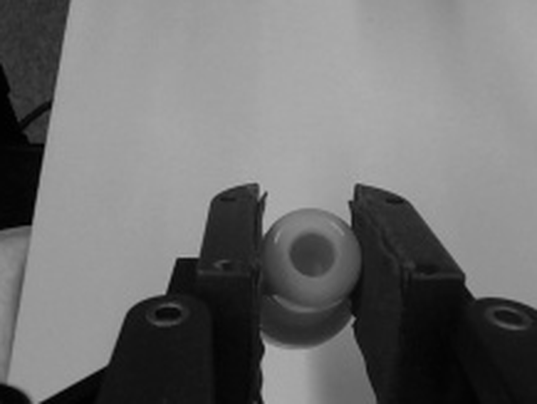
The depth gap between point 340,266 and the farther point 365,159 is 11.5 centimetres.
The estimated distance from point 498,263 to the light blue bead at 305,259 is 11.9 centimetres.
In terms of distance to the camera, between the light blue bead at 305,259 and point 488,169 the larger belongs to point 488,169.
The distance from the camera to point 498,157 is 19.6 centimetres.
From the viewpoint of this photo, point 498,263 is 17.9 centimetres away.
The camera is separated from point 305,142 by 19.9 centimetres.
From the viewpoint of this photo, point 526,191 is 19.0 centimetres away.
